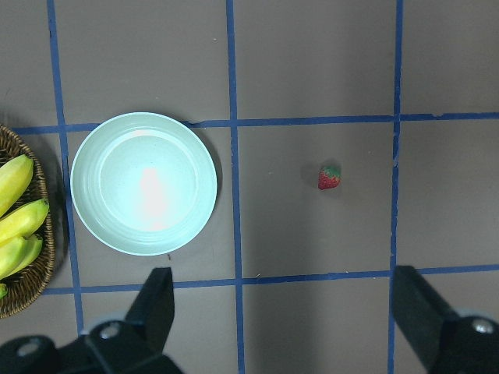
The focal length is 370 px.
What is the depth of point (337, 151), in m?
0.532
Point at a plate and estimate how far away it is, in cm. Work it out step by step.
Position in the image: (144, 184)
Endpoints: (71, 183), (216, 183)
Span in the image = 216 - 71 = 145 px
Physical span ~ 19.4 cm
Depth = focal length * physical span / span in the image = 370 * 19.4 / 145 = 49.5 cm
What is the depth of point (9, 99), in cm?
49.5
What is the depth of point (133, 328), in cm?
10.5
